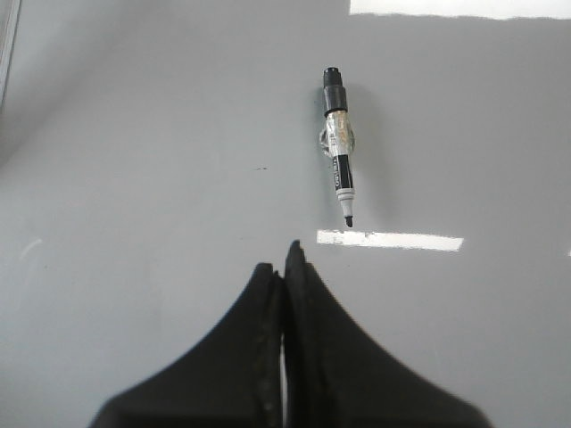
### What's the camera depth reading for the marker pen at (338, 152)?
35.2 centimetres

### What's the distance between the spot at pixel (12, 156) and the spot at pixel (531, 218)?
44.4 centimetres

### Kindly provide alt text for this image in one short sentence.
A dark gripper points towards a marker pen on a shiny grey surface.

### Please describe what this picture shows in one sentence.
A black and white marker pen rests on a plain, glossy grey surface with bright reflections, while the dark fingers of a gripper extend from the bottom edge of the view.

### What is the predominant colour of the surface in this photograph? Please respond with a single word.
Grey

